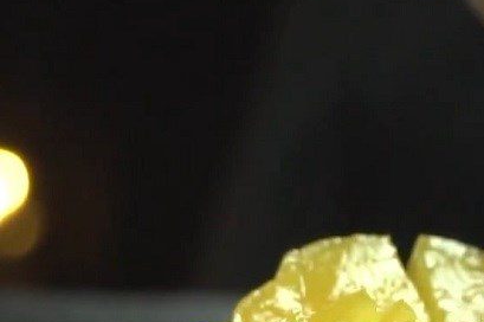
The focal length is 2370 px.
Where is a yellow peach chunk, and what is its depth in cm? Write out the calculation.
Position in the image: (330, 282)
Edge pixels: (238, 303), (401, 268)
Size in the image = √((401 - 238)² + (303 - 268)²) = 167 px
True size ≈ 2.6 cm
Depth = focal length × true size / size in the image = 2370 × 2.6 / 167 = 36.9 cm
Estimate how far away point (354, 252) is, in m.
0.370
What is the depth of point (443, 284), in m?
0.375
